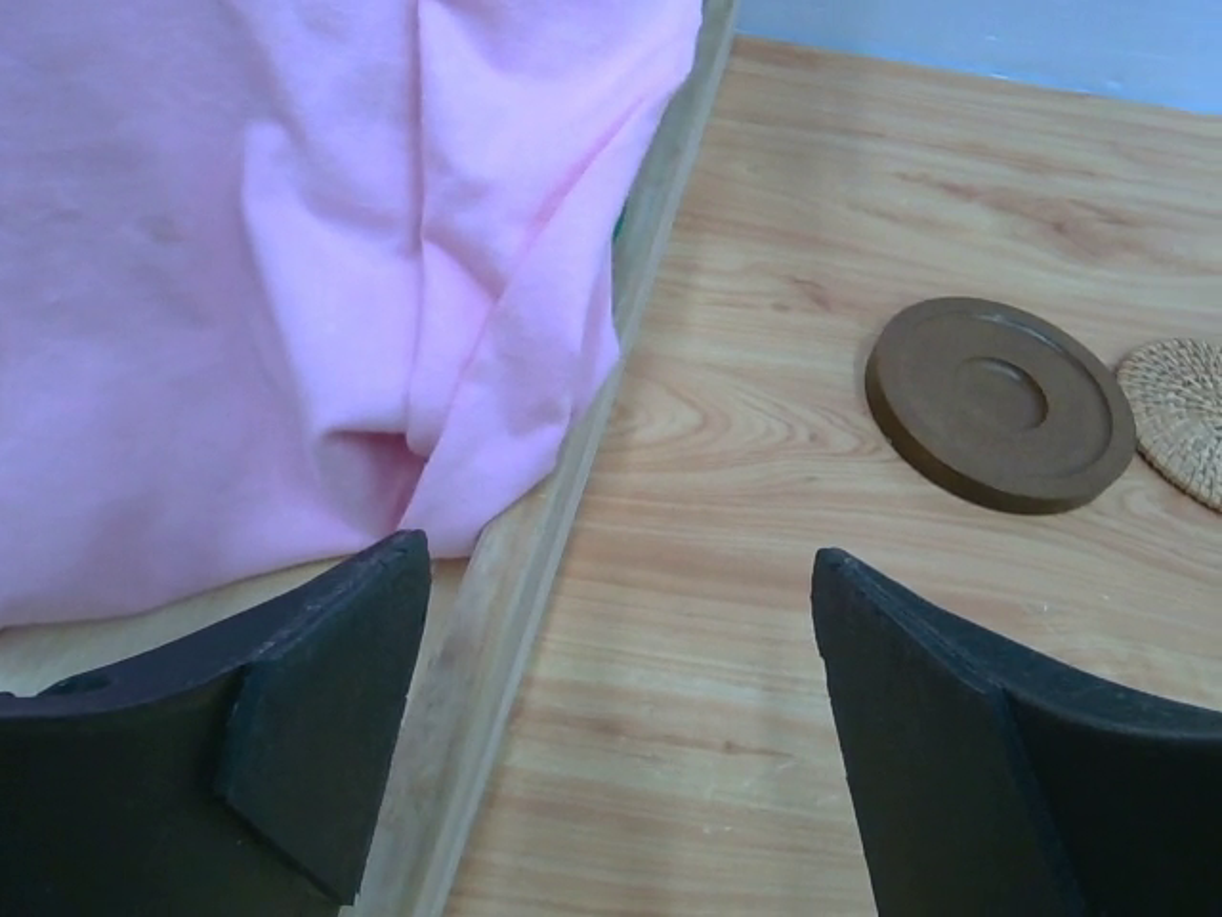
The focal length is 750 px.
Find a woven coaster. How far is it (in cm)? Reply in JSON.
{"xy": [1169, 377], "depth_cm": 32.7}
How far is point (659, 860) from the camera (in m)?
0.208
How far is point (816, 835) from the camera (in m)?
0.215
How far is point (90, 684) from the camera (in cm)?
7.4
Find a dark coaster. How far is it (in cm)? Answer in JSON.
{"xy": [986, 396], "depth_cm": 31.2}
